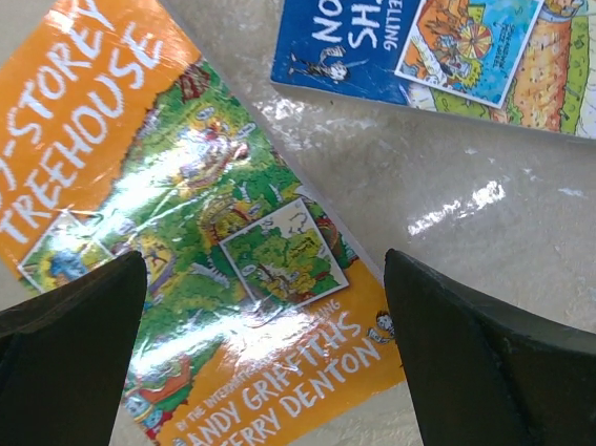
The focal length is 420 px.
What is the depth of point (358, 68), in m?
0.144
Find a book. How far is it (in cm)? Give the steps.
Location: (108, 144)
Endpoints: (12, 58), (328, 419)
Apparent span = sqrt((328 - 12)^2 + (419 - 58)^2) = 480 px
True span: about 19.7 cm
Depth = focal length * true span / apparent span = 420 * 19.7 / 480 = 17.2 cm
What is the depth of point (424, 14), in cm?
13.9
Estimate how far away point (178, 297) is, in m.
0.172
